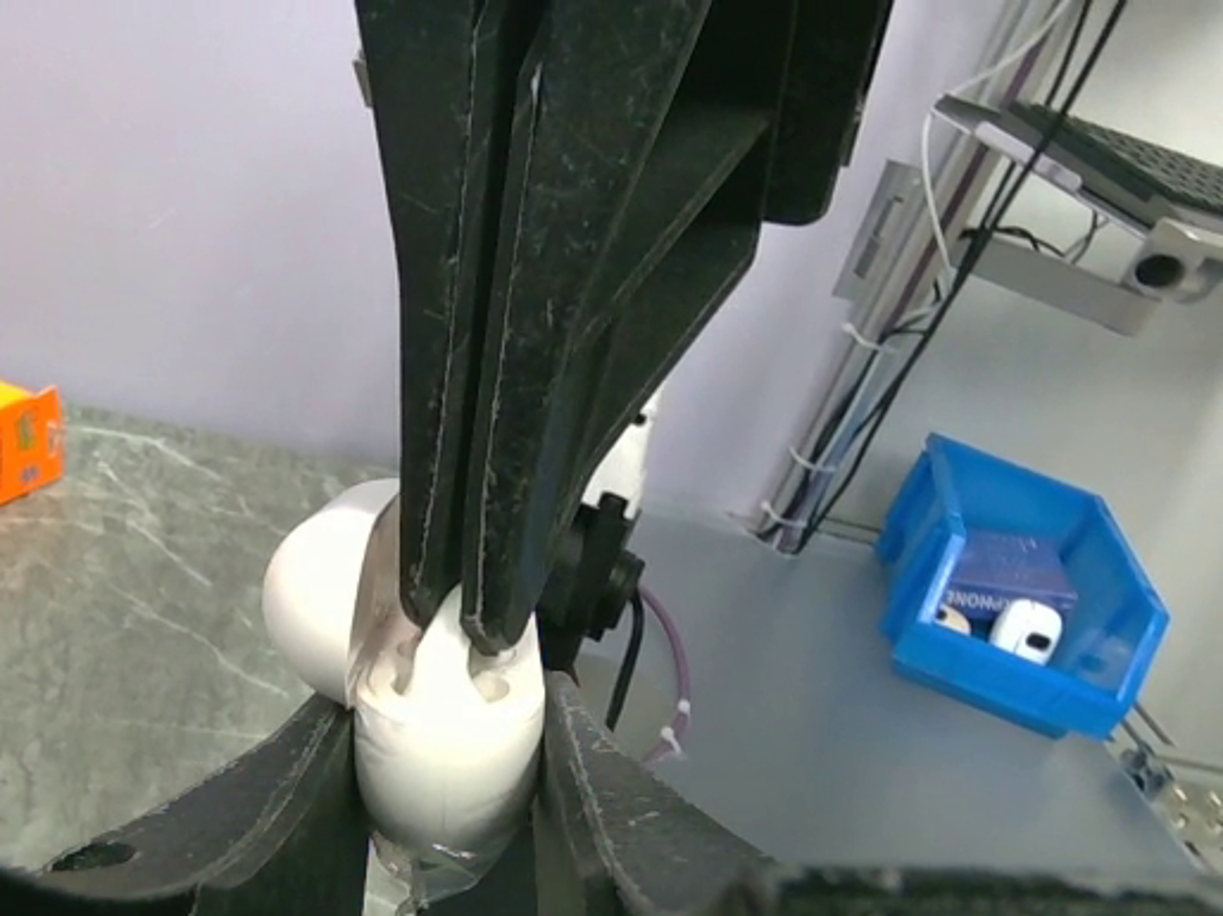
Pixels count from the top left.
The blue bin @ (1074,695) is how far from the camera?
About 63.4 centimeters
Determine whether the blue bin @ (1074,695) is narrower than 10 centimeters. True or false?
False
